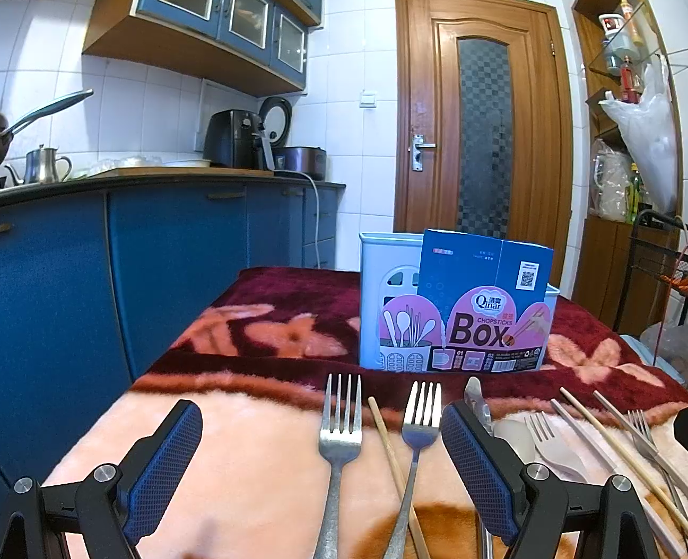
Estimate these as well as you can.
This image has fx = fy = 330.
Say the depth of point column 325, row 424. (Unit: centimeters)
19.0
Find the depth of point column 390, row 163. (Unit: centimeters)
151.4
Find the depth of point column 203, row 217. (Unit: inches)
29.7
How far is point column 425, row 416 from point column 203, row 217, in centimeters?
73.0
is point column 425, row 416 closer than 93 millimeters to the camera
No.
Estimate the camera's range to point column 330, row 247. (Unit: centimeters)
161.8
